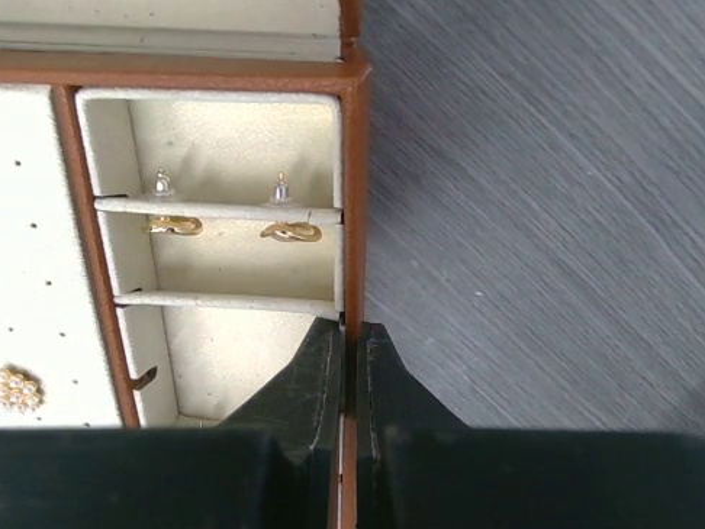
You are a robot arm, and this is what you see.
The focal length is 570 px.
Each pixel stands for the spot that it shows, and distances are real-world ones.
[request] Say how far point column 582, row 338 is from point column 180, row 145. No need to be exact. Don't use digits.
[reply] One hundred eighty-six millimetres.
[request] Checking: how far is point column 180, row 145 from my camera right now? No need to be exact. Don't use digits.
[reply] One hundred thirty millimetres.
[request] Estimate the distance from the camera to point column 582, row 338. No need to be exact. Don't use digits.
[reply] Two hundred forty-one millimetres.
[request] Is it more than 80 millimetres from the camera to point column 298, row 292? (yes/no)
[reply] Yes.
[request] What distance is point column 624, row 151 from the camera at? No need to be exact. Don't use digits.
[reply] Two hundred sixteen millimetres.
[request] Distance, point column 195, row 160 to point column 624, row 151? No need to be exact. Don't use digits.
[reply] One hundred sixty-six millimetres.
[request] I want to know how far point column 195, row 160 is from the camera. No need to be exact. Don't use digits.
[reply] One hundred thirty-one millimetres.
